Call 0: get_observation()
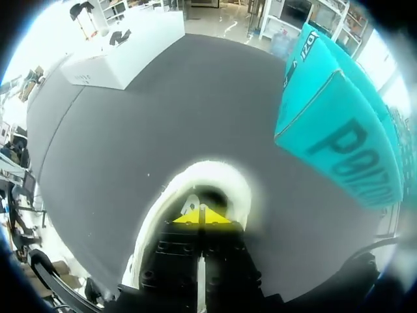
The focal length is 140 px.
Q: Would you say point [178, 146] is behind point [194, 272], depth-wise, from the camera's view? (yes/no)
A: Yes
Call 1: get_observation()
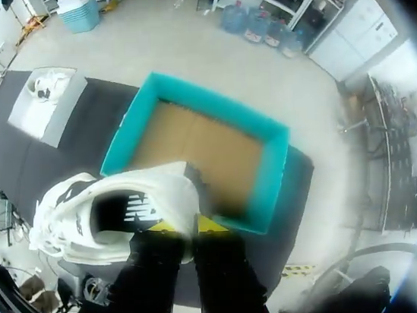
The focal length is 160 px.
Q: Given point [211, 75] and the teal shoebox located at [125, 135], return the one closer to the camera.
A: The teal shoebox located at [125, 135]
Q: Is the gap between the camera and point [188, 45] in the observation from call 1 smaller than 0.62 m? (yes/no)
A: No
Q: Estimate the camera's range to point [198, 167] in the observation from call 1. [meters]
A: 0.48 m
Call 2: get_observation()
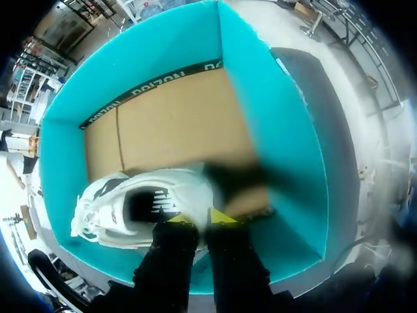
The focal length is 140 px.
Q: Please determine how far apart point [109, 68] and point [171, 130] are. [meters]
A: 0.16 m
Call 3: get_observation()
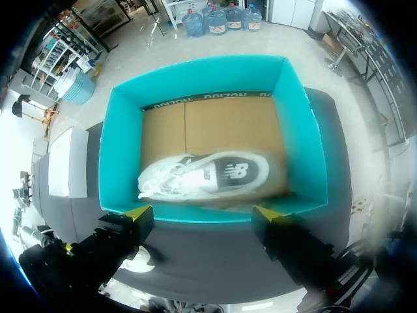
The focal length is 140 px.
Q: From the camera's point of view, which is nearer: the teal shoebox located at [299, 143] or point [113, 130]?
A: The teal shoebox located at [299, 143]
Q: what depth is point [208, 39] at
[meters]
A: 1.37 m
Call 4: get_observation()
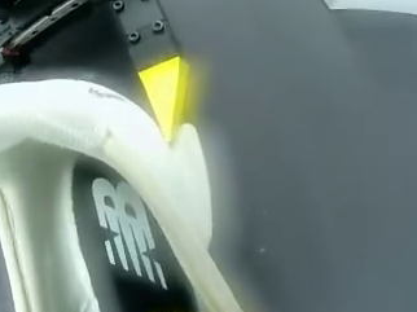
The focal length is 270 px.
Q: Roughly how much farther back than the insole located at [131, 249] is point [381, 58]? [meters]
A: 0.07 m
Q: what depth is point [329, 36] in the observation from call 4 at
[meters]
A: 0.19 m
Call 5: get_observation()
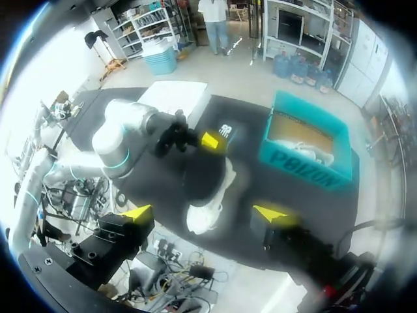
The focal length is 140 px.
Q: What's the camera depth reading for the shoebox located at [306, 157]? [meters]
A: 0.35 m
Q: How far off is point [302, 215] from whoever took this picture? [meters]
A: 0.41 m
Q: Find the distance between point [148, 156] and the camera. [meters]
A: 0.63 m
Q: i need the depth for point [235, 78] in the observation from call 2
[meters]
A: 0.19 m
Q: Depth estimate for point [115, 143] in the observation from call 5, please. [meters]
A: 0.31 m
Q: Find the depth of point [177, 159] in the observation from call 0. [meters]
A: 0.19 m
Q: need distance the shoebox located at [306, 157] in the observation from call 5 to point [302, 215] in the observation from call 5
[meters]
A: 0.25 m
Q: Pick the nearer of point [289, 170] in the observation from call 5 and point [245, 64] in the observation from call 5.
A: Point [289, 170] in the observation from call 5
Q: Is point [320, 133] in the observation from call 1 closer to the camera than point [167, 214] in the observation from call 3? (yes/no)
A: No
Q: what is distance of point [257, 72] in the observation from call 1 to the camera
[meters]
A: 1.56 m
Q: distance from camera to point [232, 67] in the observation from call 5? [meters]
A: 2.09 m
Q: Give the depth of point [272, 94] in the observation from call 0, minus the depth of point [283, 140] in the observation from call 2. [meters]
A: 0.12 m
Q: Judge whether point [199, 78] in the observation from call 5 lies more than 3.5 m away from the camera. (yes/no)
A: No
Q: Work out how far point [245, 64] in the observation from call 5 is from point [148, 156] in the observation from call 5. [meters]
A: 2.53 m
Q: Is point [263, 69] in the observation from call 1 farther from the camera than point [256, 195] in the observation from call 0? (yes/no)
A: Yes
